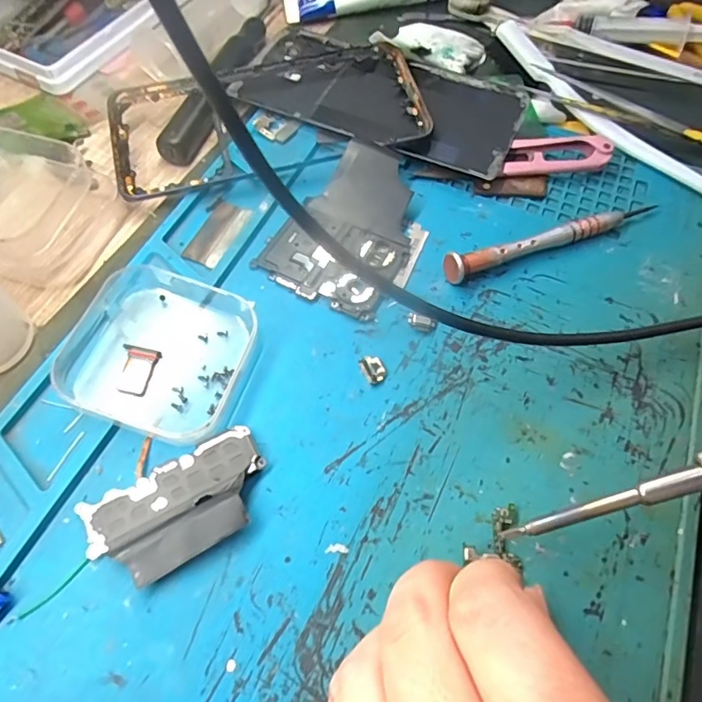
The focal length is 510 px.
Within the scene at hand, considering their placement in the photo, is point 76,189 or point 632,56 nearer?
point 76,189

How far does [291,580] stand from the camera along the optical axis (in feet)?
0.560

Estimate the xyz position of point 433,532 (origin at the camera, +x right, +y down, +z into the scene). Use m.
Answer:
(0.029, 0.064, 0.180)

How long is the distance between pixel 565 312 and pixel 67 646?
0.733ft

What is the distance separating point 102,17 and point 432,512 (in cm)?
36.5

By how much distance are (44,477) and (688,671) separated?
225 millimetres

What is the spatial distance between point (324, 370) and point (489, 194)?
12.8 cm

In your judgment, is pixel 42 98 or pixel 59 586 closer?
pixel 59 586

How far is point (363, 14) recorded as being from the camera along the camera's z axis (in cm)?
33.8

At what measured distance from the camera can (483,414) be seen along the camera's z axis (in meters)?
0.202

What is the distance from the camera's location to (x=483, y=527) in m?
0.181

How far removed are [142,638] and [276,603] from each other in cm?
4.2

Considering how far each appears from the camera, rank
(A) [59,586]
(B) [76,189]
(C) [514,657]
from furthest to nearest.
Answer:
(B) [76,189]
(A) [59,586]
(C) [514,657]

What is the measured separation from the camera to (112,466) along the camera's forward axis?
0.615 ft

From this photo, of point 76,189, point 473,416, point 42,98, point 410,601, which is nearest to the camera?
point 410,601

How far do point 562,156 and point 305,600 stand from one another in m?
0.250

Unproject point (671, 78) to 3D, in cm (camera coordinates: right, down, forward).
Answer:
(19.1, -16.2, 30.4)

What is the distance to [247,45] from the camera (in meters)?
0.304

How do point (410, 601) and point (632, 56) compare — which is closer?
point (410, 601)

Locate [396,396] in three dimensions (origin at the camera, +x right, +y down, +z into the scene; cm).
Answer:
(1.8, 1.8, 20.5)

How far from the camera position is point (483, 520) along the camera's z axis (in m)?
0.182

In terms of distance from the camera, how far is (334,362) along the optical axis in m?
0.211

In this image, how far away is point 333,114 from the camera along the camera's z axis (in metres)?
0.274
